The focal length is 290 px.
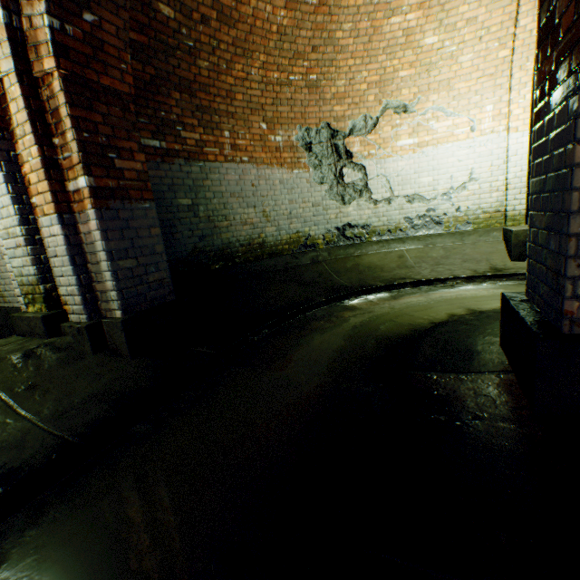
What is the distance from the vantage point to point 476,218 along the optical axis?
18.4 feet

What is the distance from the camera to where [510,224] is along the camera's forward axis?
524 cm

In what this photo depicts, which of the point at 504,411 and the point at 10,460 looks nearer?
the point at 504,411

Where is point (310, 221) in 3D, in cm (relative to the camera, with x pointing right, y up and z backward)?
(41, 136, -577)

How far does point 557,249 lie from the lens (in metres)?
1.37

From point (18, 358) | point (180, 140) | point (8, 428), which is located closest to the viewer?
point (8, 428)

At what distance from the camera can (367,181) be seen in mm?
5805

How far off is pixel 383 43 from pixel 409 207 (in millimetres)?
2772

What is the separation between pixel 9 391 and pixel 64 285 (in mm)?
1014

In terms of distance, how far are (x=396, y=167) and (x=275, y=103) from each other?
8.47ft

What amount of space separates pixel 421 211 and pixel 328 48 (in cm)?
332

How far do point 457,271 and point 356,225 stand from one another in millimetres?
2088

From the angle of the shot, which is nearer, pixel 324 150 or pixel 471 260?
pixel 471 260

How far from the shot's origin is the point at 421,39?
15.8ft

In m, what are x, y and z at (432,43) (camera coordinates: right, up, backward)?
(2.37, 4.11, -4.82)

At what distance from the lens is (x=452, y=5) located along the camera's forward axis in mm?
4453

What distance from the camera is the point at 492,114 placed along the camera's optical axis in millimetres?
5090

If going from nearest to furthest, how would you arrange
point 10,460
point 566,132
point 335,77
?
point 566,132, point 10,460, point 335,77

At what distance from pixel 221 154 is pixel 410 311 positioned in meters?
3.70

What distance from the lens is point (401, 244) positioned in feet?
19.5

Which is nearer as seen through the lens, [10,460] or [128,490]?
[128,490]

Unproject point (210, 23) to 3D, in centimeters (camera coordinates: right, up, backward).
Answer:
(-106, 357, -388)

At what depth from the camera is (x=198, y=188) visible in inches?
173
